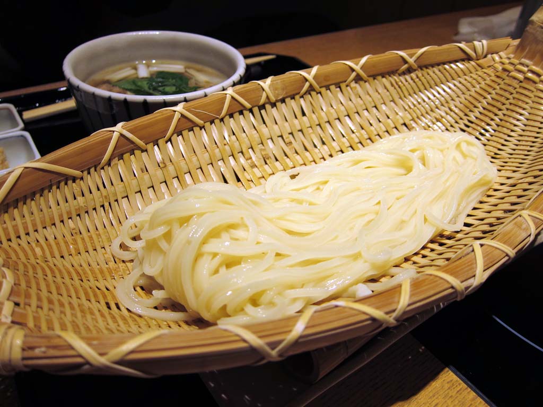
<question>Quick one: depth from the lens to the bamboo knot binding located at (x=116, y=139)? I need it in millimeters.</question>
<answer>The camera is 304 millimeters from the bamboo knot binding located at (x=116, y=139).</answer>
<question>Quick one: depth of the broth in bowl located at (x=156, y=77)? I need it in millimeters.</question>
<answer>The camera is 402 millimeters from the broth in bowl located at (x=156, y=77).</answer>
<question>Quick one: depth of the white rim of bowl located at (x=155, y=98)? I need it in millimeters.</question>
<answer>The camera is 335 millimeters from the white rim of bowl located at (x=155, y=98).</answer>
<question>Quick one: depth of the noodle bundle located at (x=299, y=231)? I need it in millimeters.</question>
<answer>The camera is 311 millimeters from the noodle bundle located at (x=299, y=231).</answer>
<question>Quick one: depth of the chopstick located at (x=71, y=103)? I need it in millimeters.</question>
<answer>The camera is 415 millimeters from the chopstick located at (x=71, y=103).</answer>
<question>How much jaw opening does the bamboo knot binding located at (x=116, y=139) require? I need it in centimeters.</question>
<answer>2.6 centimeters</answer>
